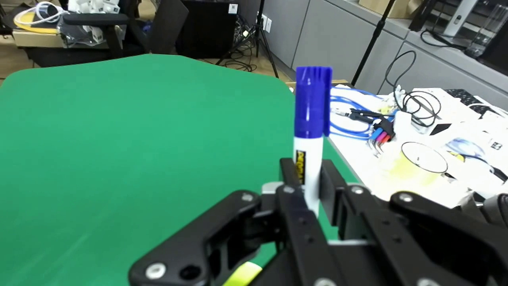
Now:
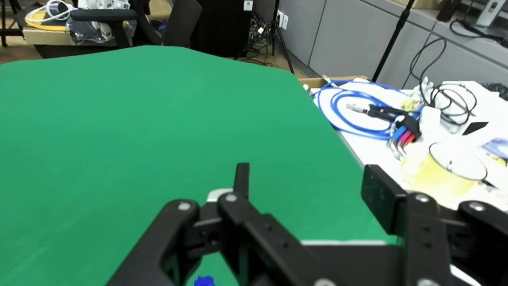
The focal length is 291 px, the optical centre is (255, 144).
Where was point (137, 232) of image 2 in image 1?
[163, 220]
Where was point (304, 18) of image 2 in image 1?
[287, 22]
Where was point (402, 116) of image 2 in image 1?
[379, 119]
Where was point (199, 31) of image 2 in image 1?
[185, 32]
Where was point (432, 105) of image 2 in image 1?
[404, 109]
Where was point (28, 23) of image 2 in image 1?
[17, 25]
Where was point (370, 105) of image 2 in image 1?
[351, 109]
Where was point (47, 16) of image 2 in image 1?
[36, 18]
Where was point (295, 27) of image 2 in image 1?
[279, 31]
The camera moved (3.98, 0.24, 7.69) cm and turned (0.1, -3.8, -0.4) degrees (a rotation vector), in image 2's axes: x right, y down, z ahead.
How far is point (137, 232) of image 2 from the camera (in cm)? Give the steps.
Same point in image 1: (163, 220)
Lens distortion: small
Without the rotation = (163, 220) rotated by (-0.1, 3.8, 0.4) degrees = (183, 219)
Parallax in x = 183 - 137 = 46 px
Pixels from centre = 183 - 255 = -72 px
Depth = (focal length × move right - pixels from centre × move ahead) / parallax = (291 × 3.98 - (-72) × 7.69) / 46 = (1158.18 - (-553.68)) / 46 = 1711.86 / 46 = 37.2 cm
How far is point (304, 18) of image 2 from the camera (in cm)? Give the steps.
Same point in image 1: (287, 22)
Lens distortion: small
Without the rotation = (287, 22) rotated by (-0.1, 3.8, 0.4) degrees = (308, 22)
Parallax in x = 308 - 304 = 4 px, too small to triangulate
Estimated depth ≈ 236.1 cm
